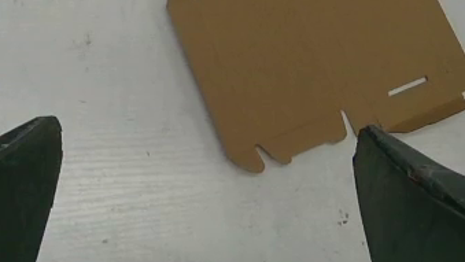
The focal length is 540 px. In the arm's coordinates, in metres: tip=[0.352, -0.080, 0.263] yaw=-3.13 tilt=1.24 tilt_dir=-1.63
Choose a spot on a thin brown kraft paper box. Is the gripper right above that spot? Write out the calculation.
Thin brown kraft paper box: pixel (350, 34)
Where the gripper would land: (142, 212)
Gap right in the picture ≈ 0.164 m
Gap up in the picture ≈ 0.150 m
Picture right, in the arm's axes = (cos(yaw), sin(yaw)) = (cos(-3.13), sin(-3.13)) = (-1.000, -0.012)
Picture up, in the arm's axes = (-sin(yaw), cos(yaw)) = (0.012, -1.000)
Move = gap right × picture right + gap up × picture up = 0.164 × (-1.000, -0.012) + 0.150 × (0.012, -1.000) = (-0.162, -0.152) m
Target = tip + move = (0.352, -0.080) + (-0.162, -0.152) = (0.190, -0.232) m
Distance to move = √((-0.162)² + (-0.152)²) = 0.222 m
Lined up (within 0.02 m)? 0.222 ≥ 0.02, so no
